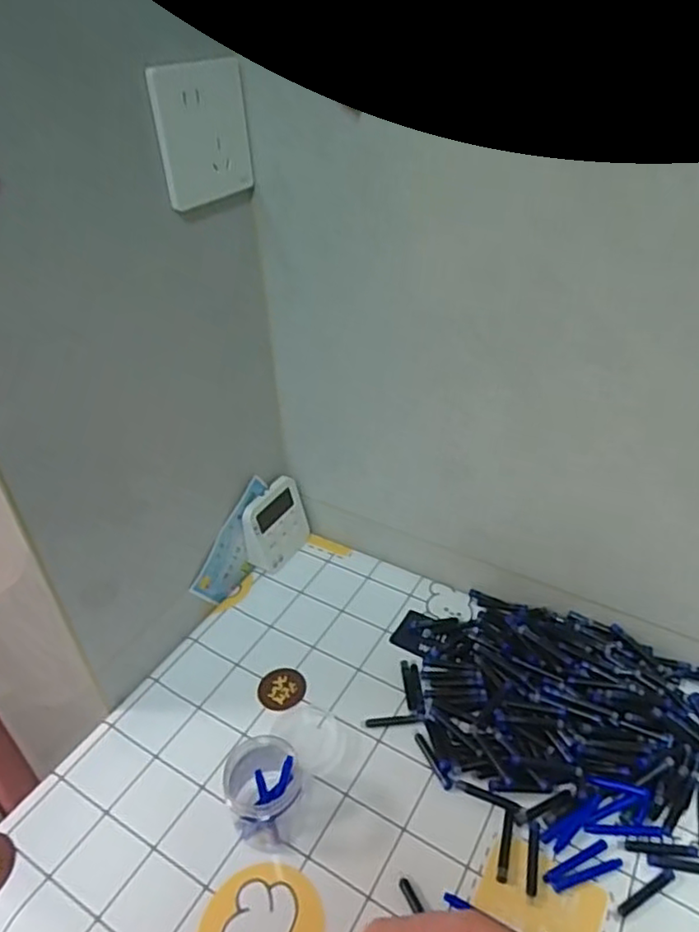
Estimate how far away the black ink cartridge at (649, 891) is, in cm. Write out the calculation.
Edges: (617, 915), (673, 871)
True span ≈ 4.6 cm
Apparent span = √((673 − 617)² + (915 − 871)²) = 71 px
Focal length ≈ 640 px
Distance from the camera = focal length × true span ÷ apparent span = 640 × 4.6 ÷ 71 = 41.5 cm
